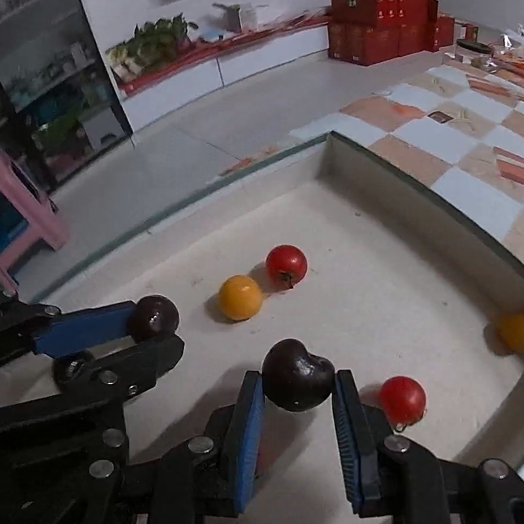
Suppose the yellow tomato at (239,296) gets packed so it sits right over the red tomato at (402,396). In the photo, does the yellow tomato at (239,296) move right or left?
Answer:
Right.
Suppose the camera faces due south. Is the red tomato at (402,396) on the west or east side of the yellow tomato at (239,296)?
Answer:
West.
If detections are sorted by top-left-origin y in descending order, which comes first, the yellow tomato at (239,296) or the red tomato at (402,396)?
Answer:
The red tomato.
